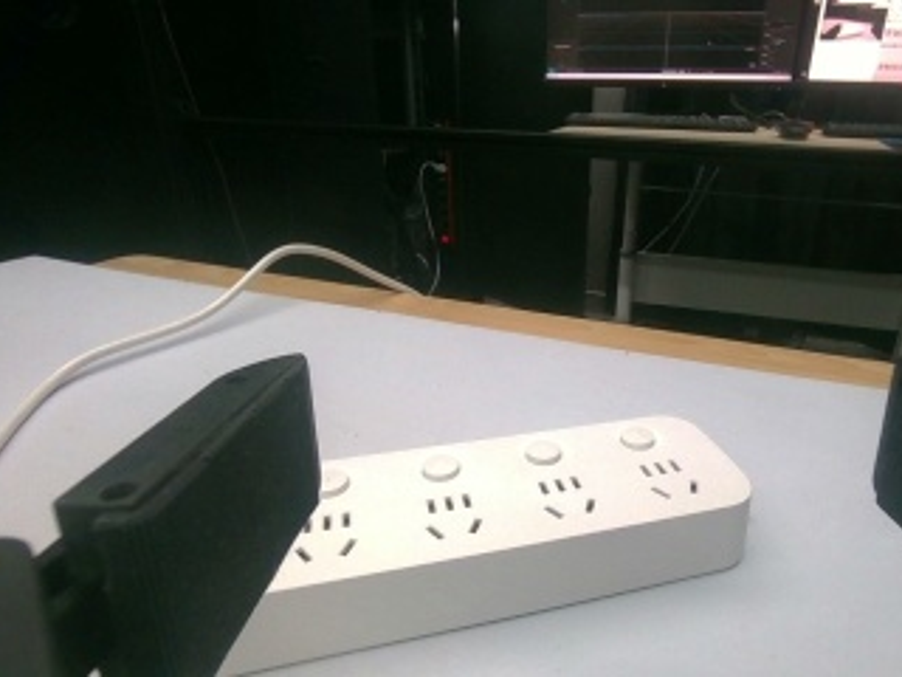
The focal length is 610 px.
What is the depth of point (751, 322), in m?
2.12
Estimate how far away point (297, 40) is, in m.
1.62
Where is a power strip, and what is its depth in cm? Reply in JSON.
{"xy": [474, 531], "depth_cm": 21.0}
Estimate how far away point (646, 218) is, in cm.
217.9
